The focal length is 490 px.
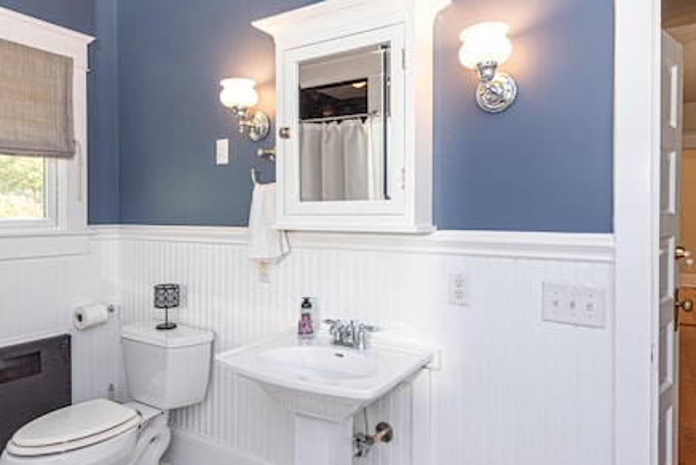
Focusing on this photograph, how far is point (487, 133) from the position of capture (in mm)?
1628

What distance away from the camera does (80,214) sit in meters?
2.60

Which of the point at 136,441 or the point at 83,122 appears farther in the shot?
the point at 83,122

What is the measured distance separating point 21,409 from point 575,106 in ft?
8.76

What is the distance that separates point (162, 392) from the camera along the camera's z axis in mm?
2224

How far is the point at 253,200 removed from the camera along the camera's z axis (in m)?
2.12

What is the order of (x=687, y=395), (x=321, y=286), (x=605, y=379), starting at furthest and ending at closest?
(x=687, y=395)
(x=321, y=286)
(x=605, y=379)

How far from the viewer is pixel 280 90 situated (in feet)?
6.38

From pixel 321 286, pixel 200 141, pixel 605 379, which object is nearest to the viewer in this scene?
pixel 605 379

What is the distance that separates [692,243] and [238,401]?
8.35m

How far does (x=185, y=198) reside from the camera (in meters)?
2.48

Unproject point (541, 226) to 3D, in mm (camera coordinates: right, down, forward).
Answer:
(618, -22, 1536)

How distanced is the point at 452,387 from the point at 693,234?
8096 millimetres

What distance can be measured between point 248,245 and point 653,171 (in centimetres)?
156

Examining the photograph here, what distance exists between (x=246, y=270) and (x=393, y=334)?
798 millimetres

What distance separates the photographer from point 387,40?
5.49 ft

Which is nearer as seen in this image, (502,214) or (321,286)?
(502,214)

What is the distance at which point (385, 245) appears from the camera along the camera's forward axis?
6.05ft

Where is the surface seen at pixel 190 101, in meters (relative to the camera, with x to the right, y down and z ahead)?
(-0.79, -0.66, 2.45)

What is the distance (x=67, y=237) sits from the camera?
254 centimetres

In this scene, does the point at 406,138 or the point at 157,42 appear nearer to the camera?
the point at 406,138

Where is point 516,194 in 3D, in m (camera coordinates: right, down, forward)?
(0.55, -0.13, 1.58)

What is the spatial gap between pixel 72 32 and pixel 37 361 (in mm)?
1666
